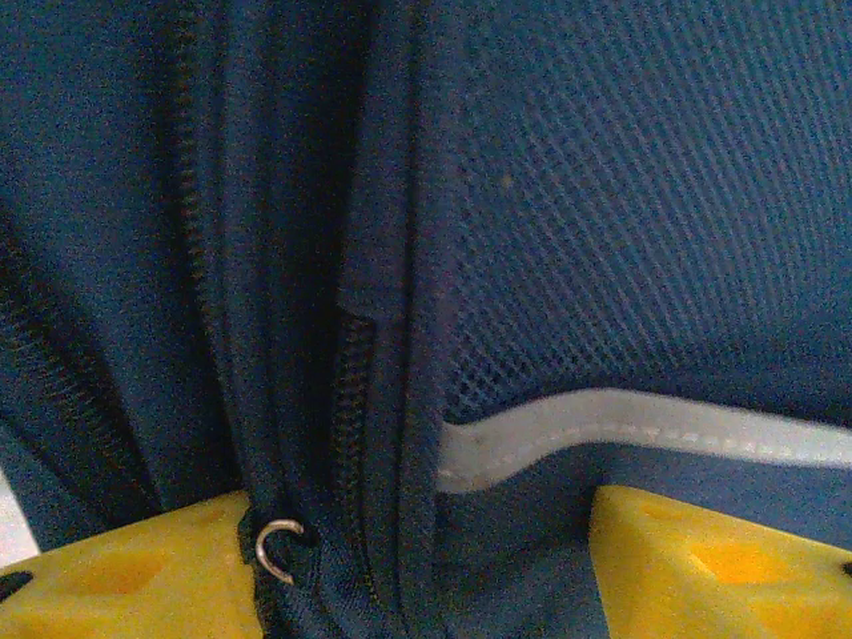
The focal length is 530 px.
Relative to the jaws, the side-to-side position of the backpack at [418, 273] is 0.3cm to the left.
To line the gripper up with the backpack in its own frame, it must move 4.8cm up.
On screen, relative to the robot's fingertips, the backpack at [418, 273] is higher.
